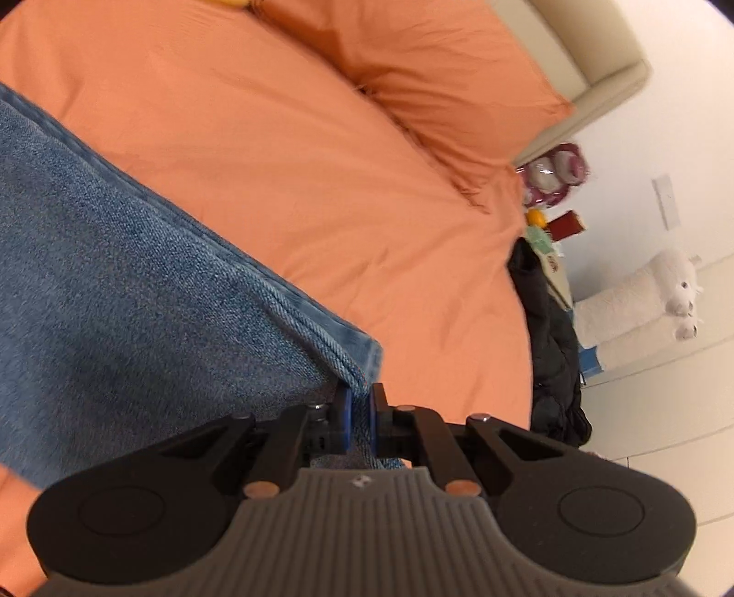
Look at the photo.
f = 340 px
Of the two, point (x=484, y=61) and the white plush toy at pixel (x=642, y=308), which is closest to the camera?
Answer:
point (x=484, y=61)
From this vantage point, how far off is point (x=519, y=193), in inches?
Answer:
31.5
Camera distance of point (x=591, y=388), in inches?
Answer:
53.3
